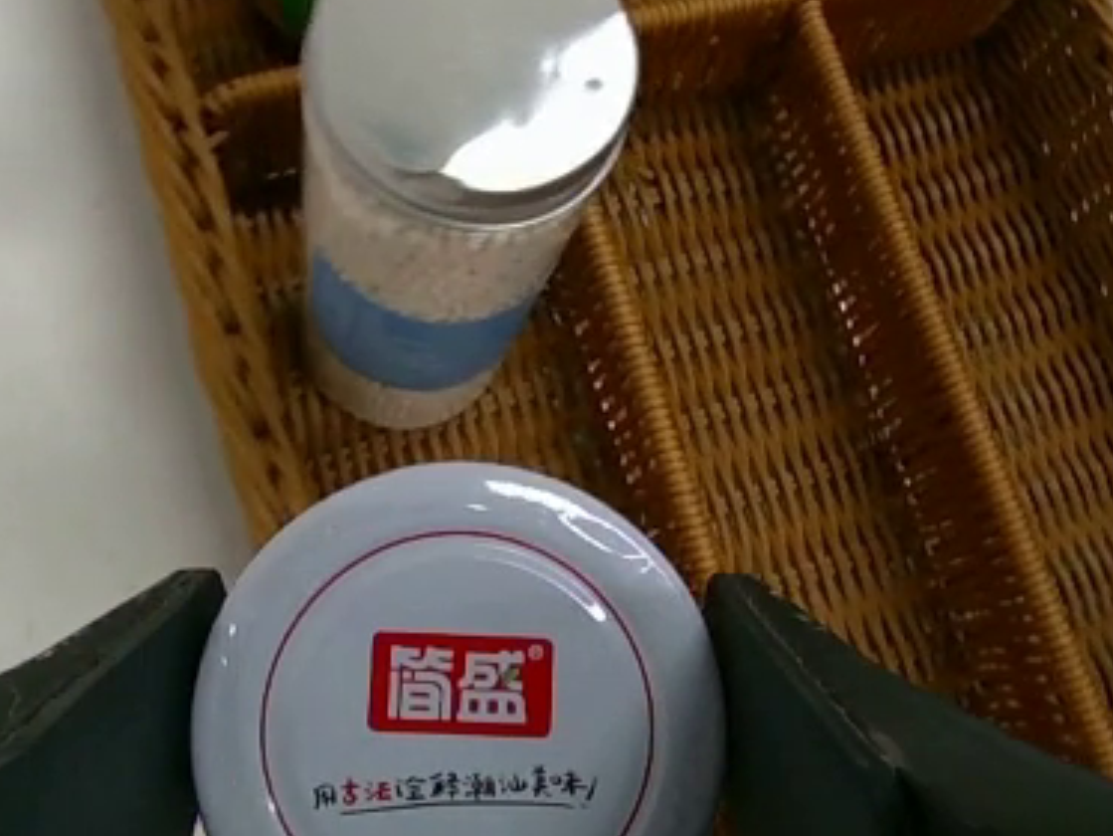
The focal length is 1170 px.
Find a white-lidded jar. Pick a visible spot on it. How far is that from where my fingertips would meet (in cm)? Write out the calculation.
Where the fingertips would meet: at (463, 600), depth ≈ 14.9 cm
White-lidded jar: at (472, 64), depth ≈ 20.1 cm
Forward = object depth − fingertip depth = 20.1 − 14.9 = 5.2 cm
Right of the fingertips ≈ 0.0 cm
Down from the fingertips ≈ -8.7 cm
Straight-line distance = √(forward² + right² + down²) = √(5.2² + 0.0² + (-8.7)²) = 10.1 cm
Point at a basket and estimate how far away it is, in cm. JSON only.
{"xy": [911, 326], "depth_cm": 32.2}
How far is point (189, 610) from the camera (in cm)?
13.4
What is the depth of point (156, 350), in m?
0.340
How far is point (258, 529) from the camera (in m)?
0.274
